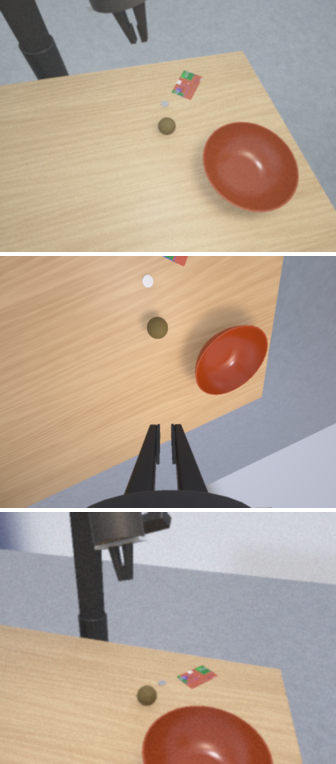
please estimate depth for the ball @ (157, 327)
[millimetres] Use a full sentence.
The camera is separated from the ball @ (157, 327) by 286 millimeters.
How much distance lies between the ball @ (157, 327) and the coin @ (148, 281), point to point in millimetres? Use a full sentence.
The distance from the ball @ (157, 327) to the coin @ (148, 281) is 75 millimeters.
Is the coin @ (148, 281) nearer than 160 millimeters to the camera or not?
No
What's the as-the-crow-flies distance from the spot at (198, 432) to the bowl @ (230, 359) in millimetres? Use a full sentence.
The spot at (198, 432) and the bowl @ (230, 359) sit about 2000 millimeters from each other.
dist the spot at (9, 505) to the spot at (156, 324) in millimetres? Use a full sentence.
The segment joining the spot at (9, 505) and the spot at (156, 324) has a length of 762 millimeters.
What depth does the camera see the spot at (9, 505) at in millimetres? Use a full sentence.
The z-distance from the camera to the spot at (9, 505) is 539 millimeters.
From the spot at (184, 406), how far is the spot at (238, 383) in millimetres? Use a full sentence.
The 3D distance between the spot at (184, 406) and the spot at (238, 383) comes to 171 millimeters.
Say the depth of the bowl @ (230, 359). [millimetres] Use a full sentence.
Measured from the camera, the bowl @ (230, 359) is 432 millimeters away.
